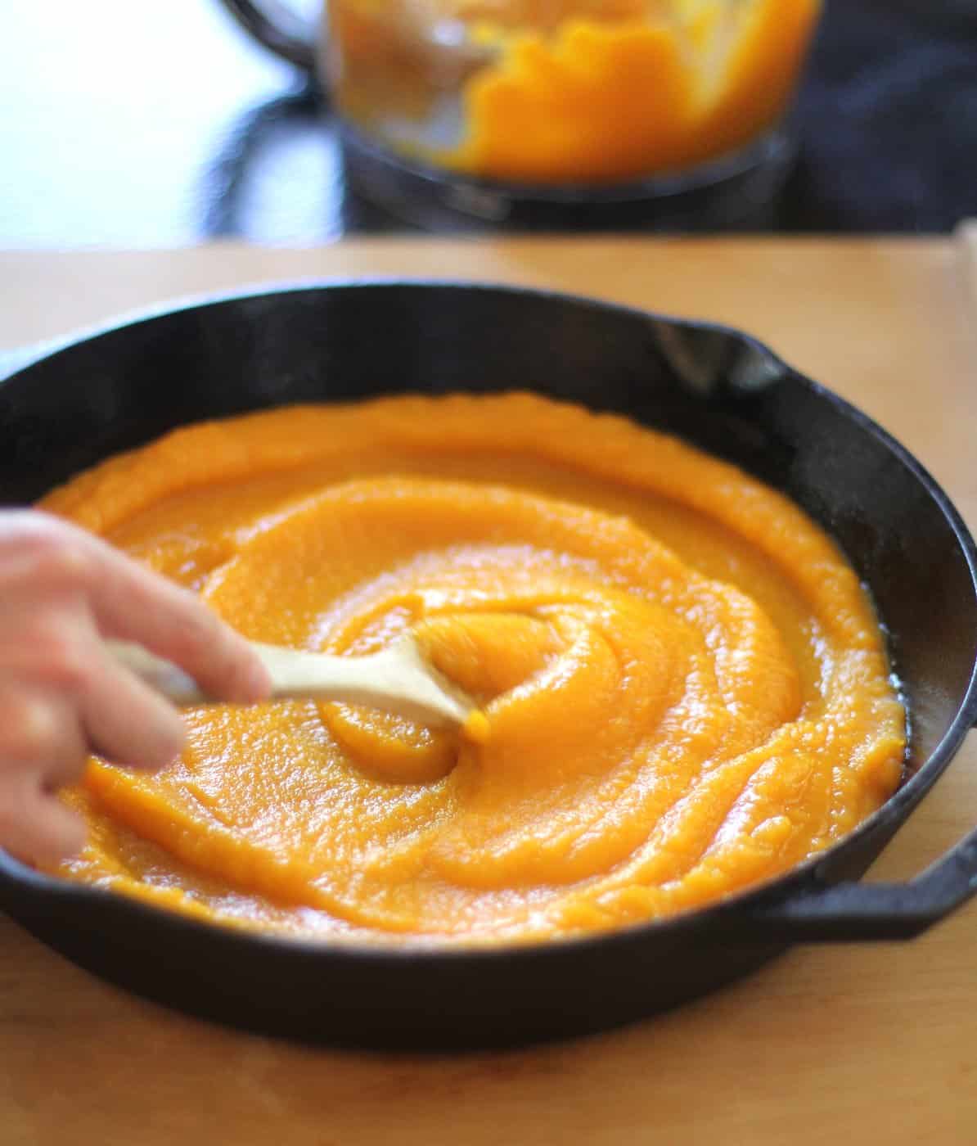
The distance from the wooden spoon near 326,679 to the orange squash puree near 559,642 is 98 millimetres.
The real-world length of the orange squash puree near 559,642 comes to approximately 262 millimetres.
